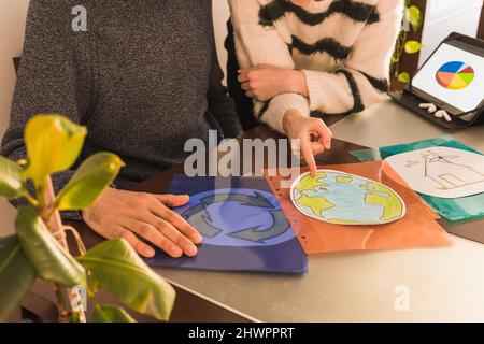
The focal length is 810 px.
viewer distance to the blue paper seen at [237, 228]	1.2m.
the orange paper seen at [367, 234] depth	1.2m.
